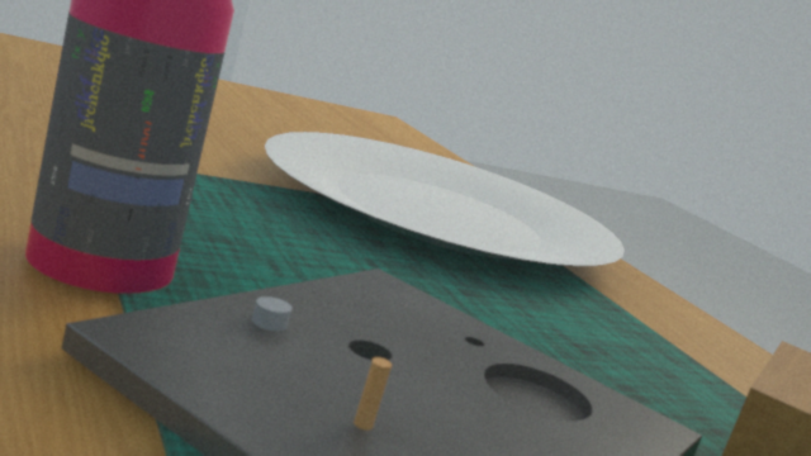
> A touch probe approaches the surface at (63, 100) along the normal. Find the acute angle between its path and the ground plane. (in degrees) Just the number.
0
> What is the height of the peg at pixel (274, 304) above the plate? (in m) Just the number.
0.008
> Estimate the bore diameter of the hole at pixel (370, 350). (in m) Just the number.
0.018
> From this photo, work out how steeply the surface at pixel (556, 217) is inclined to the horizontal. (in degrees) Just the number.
15
